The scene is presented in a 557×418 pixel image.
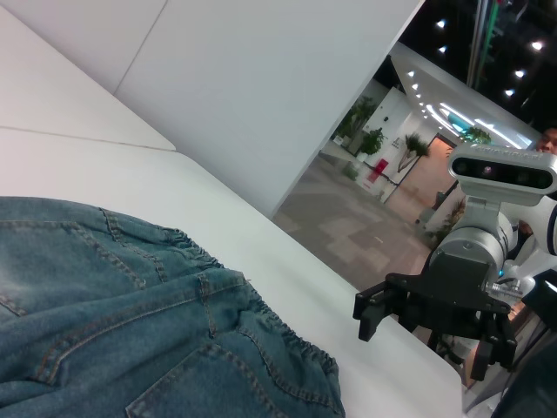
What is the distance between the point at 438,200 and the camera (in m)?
5.389

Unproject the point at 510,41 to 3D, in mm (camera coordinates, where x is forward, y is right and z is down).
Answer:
(4492, 1995, -1432)

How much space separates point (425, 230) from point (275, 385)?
17.049 feet

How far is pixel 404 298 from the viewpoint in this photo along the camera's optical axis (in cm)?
47.0

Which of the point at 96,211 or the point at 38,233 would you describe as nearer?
the point at 38,233

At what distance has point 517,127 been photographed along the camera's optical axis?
5.213 metres

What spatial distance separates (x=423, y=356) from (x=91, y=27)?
2.680 feet

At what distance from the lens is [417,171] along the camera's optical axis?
540.8 cm

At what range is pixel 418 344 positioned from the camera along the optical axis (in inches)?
30.94

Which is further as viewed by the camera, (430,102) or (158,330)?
(430,102)

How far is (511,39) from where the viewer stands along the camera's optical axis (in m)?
4.456

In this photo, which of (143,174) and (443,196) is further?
(443,196)

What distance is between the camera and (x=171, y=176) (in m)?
0.777

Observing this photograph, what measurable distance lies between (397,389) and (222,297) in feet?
0.811

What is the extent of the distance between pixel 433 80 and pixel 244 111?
482.9cm

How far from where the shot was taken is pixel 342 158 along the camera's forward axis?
18.250 feet

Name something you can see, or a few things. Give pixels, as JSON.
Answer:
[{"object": "elastic band", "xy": [261, 322]}]

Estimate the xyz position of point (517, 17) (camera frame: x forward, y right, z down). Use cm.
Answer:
(413.8, 189.3, -150.2)
